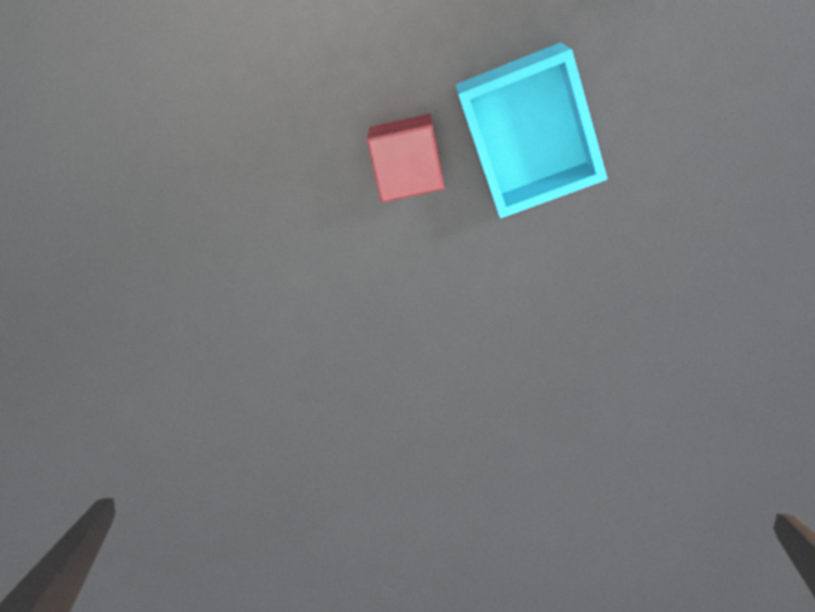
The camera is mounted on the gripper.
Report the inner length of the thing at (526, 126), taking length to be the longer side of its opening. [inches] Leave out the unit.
2.5
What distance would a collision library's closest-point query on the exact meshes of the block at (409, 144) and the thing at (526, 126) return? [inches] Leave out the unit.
0.7
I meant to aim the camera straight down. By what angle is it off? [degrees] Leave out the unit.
23
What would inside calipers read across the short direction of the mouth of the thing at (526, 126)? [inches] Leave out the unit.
2.0
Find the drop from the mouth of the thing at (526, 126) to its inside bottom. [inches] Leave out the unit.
1.1
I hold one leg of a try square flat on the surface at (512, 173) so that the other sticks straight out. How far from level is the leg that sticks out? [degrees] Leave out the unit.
90
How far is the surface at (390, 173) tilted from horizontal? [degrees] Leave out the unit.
0
